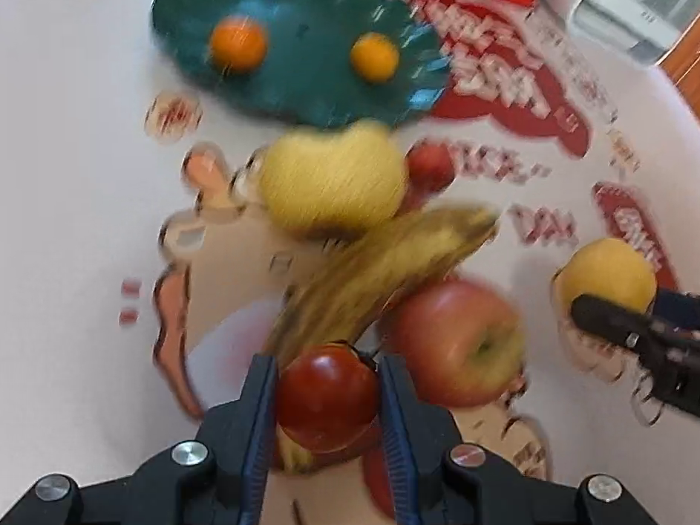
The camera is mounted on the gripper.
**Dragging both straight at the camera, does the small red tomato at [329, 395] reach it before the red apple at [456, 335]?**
yes

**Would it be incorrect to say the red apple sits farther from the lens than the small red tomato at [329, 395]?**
no

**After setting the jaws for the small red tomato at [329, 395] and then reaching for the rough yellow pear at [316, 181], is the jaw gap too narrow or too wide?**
too narrow

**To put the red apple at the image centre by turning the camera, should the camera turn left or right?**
right

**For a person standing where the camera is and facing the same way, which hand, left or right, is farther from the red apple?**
left

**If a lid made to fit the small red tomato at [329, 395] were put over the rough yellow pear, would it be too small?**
yes

